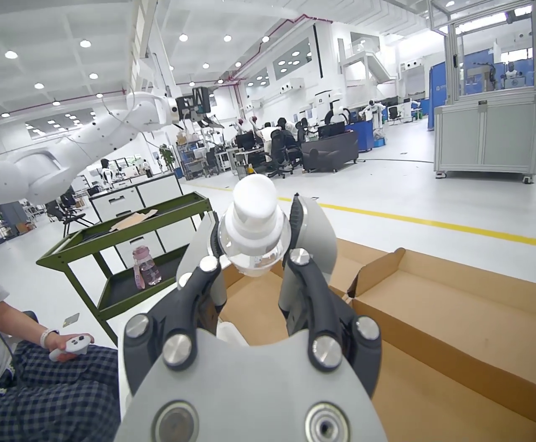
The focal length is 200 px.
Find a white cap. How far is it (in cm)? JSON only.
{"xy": [263, 230], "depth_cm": 9.1}
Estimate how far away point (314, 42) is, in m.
5.834
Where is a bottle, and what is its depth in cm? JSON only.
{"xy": [145, 272], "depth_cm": 106.7}
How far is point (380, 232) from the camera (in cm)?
166.2
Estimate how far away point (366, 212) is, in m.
2.066
